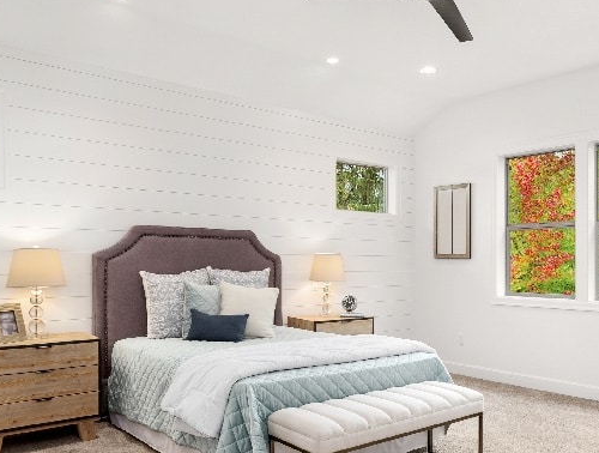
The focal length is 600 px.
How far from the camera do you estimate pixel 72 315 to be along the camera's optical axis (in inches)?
180

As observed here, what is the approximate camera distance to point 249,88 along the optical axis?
5.47 metres

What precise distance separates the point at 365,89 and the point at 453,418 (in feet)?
12.0

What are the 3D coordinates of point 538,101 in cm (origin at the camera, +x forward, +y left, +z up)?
(550, -222, 116)

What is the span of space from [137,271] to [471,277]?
326 cm

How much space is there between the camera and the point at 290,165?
5.83m

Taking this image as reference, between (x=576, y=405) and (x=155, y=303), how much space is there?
3.46 metres

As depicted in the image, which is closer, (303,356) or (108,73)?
(303,356)

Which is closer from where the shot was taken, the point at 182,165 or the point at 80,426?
the point at 80,426

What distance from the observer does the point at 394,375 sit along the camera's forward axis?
3393 mm

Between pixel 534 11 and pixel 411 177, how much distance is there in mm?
2779

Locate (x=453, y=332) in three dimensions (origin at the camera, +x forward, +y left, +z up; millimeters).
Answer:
(6137, -1629, -1120)

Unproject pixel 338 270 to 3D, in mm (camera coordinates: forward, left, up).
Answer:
(5637, -375, -418)

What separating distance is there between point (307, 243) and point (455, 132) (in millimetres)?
1981

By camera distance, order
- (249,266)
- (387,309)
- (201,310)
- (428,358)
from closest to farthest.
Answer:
(428,358) → (201,310) → (249,266) → (387,309)

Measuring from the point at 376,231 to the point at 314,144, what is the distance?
1.16m

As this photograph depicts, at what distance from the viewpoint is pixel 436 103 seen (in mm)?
6244

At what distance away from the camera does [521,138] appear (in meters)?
5.62

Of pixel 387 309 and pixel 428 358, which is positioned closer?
pixel 428 358

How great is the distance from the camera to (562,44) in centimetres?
466

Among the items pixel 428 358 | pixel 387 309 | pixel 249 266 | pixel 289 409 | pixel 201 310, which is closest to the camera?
pixel 289 409

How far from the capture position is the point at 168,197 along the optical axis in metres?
5.11

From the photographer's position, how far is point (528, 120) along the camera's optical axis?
18.3ft
